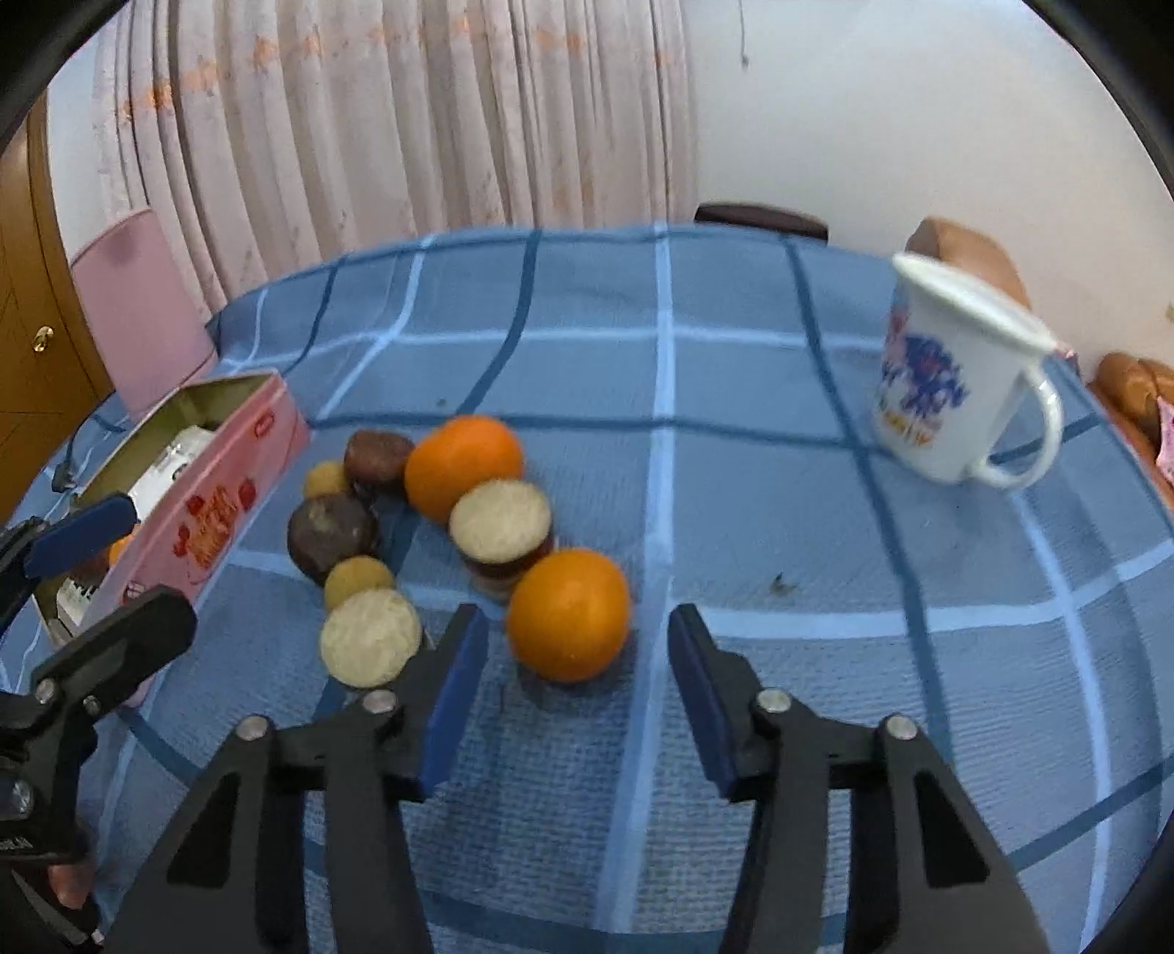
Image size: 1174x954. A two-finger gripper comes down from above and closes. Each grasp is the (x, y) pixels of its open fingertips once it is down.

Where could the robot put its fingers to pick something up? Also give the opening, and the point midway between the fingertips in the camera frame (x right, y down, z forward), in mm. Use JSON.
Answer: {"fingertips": [[476, 647], [665, 617]], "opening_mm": 59, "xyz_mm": [-1, 40, 134]}

